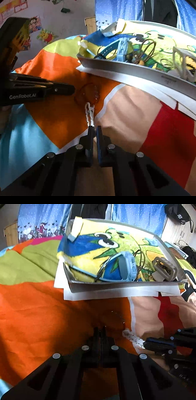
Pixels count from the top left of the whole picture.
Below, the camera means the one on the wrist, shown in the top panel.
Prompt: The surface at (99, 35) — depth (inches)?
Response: about 8.7 in

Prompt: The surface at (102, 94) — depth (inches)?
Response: about 6.1 in

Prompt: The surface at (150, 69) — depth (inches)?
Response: about 4.2 in

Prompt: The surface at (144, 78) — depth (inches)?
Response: about 5.2 in

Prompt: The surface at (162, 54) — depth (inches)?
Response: about 5.8 in

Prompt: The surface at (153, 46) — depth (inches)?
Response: about 6.5 in

